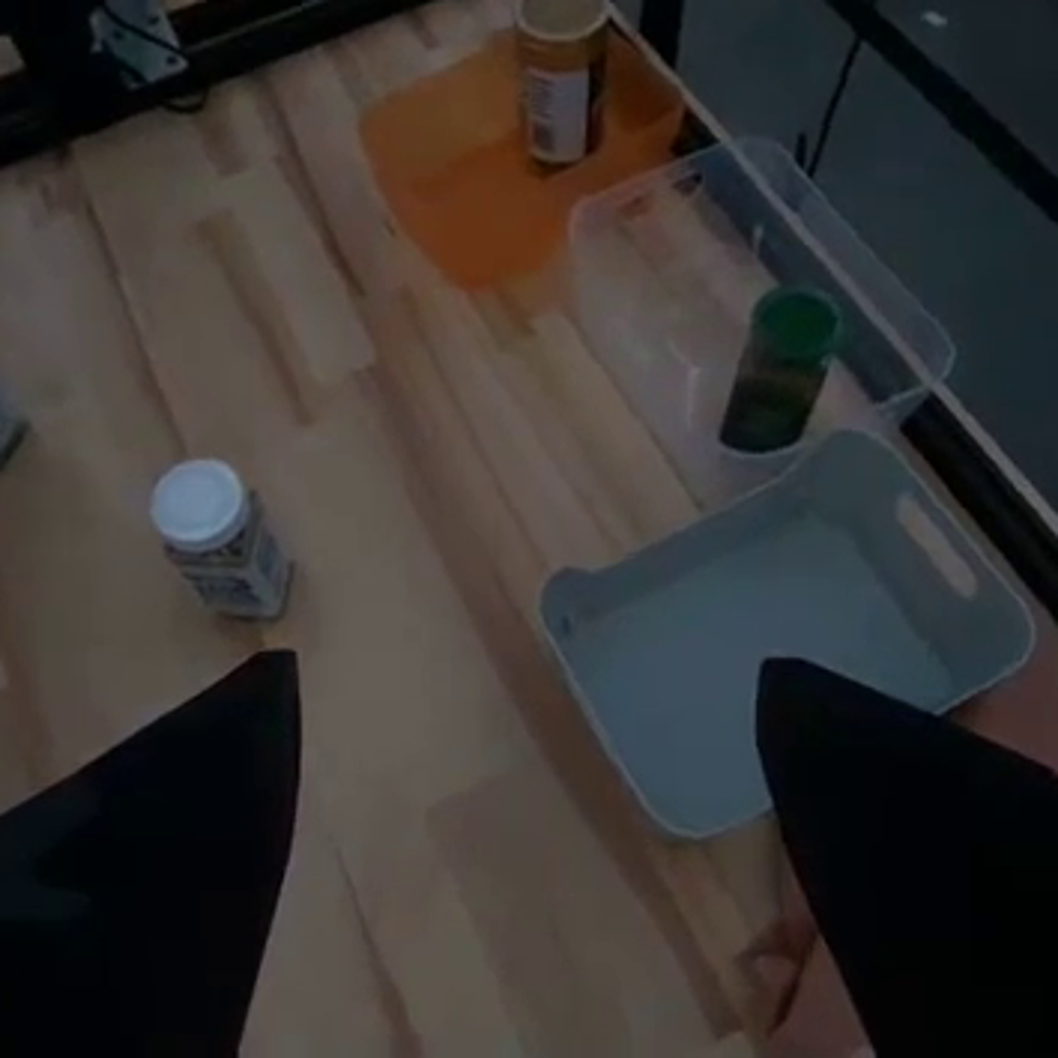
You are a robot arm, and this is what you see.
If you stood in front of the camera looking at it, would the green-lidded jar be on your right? no
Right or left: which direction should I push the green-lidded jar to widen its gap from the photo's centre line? right
